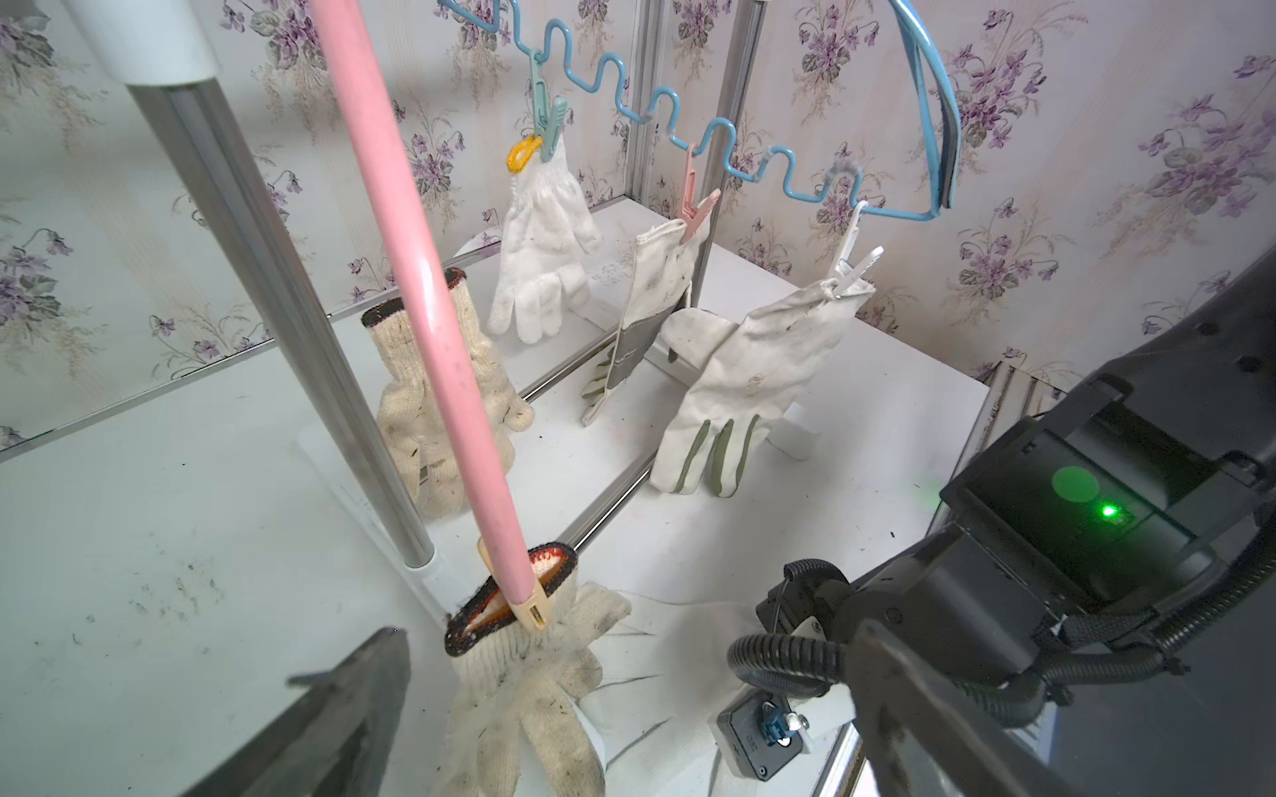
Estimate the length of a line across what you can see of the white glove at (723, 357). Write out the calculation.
True size ≈ 15.7 cm
Edge pixels: (668, 319), (790, 404)
Apparent size = sqrt((790 - 668)^2 + (404 - 319)^2) = 149 px
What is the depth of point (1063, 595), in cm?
20.5
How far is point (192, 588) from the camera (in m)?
0.374
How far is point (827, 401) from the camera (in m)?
0.590
